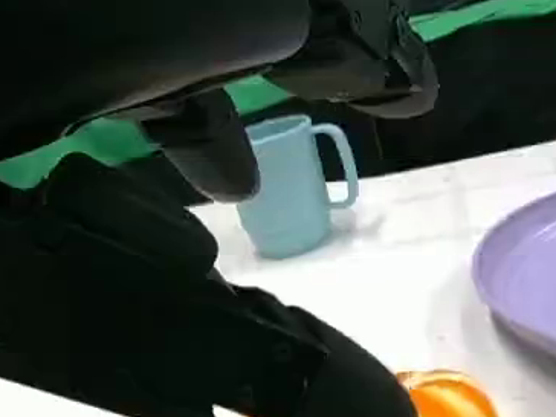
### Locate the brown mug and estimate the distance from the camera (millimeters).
No brown mug in view, so I can't say.

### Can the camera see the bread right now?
nope

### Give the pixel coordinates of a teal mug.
column 289, row 196

